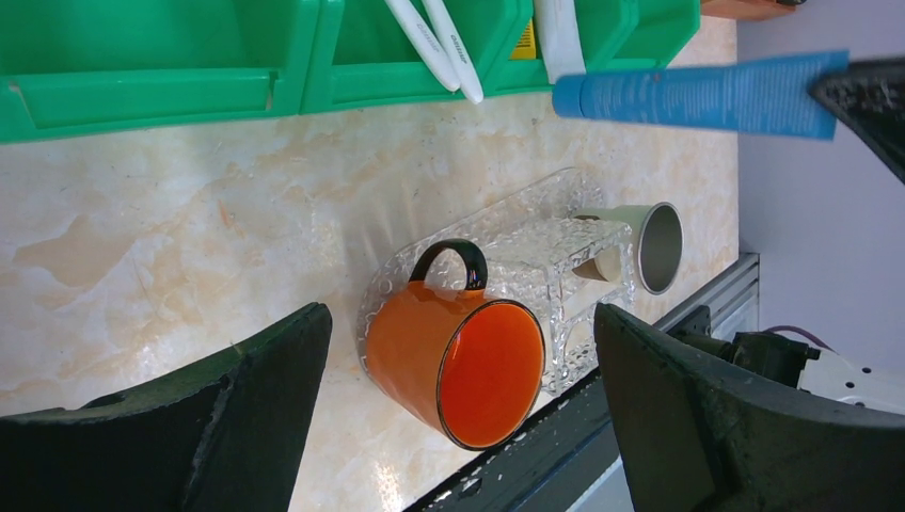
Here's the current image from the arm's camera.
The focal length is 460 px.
The green plastic compartmented bin at <152, 82>, compared to the orange steel-lined mug, appears on the left side in the image.
The way the orange steel-lined mug must go, vertically in the frame, to land at the green plastic compartmented bin at <152, 82> is up.
